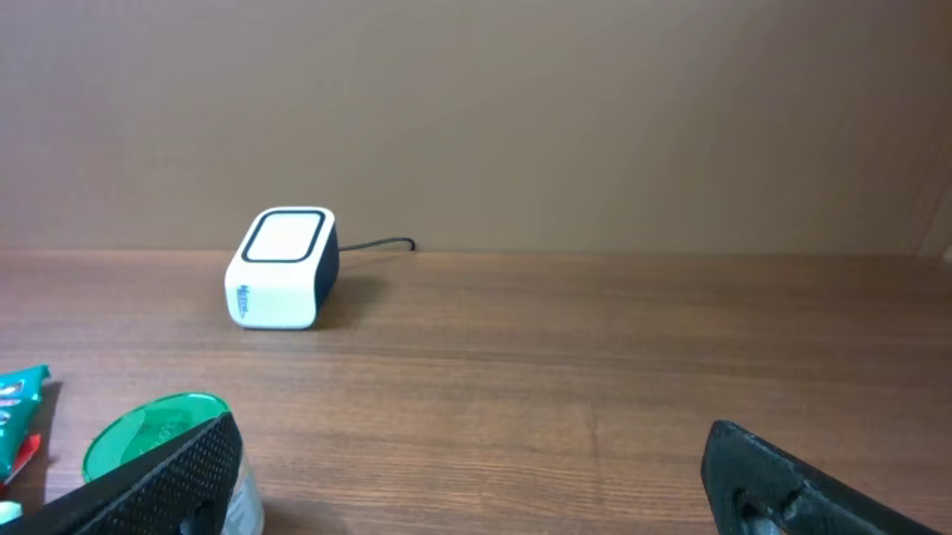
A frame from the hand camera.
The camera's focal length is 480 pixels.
Operator: Determine the 3D coordinates of the green-lidded jar in the camera frame, defined as x forward, y right, z up, and express them in inches.
Robot: (9.8, -6.2, -3.1)
Operator: How far is the small white scanner from the fingertips along the camera's axes (x forward, y right, z up)? Express x, y, z in inches as the signed offset from the fingertips to it.
Robot: (14.6, -7.1, 1.3)
